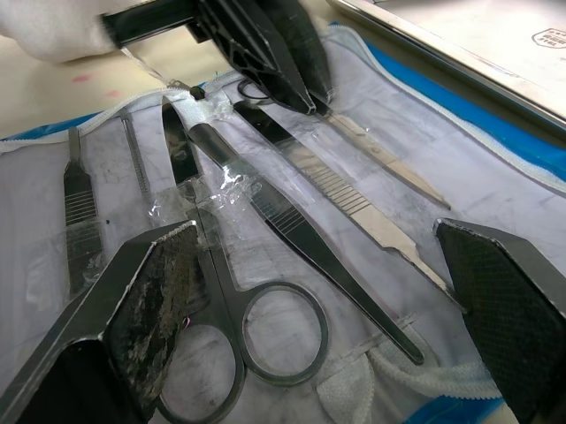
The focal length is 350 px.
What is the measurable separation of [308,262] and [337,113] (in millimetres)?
68

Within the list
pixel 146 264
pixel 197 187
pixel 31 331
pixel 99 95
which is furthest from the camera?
pixel 99 95

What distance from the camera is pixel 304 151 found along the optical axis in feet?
0.415

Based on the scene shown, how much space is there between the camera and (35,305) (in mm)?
94

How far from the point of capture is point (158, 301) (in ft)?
0.238

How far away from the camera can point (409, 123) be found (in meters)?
0.128

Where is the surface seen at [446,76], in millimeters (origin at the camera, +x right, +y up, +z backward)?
(70, 57, -148)

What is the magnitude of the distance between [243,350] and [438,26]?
184 millimetres

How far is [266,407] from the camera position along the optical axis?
7.7 cm

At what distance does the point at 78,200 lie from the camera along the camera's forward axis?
0.384 ft

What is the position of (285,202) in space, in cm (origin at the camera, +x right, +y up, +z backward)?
(0.1, 0.2, -11.1)

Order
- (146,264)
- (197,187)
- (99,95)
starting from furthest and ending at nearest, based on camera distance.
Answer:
1. (99,95)
2. (197,187)
3. (146,264)

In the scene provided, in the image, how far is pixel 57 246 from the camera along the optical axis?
106mm

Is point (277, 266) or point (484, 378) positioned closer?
point (484, 378)

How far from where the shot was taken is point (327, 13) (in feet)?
0.637

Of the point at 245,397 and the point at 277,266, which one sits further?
the point at 277,266

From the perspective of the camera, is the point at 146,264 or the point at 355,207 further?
the point at 355,207

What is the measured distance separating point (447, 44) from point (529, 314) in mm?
140

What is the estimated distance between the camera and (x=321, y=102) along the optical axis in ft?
0.440

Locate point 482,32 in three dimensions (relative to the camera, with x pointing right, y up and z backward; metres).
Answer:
(0.101, 0.090, -0.174)

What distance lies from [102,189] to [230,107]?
6.1 cm

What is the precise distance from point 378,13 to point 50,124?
6.62 inches

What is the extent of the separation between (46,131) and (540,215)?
182 mm
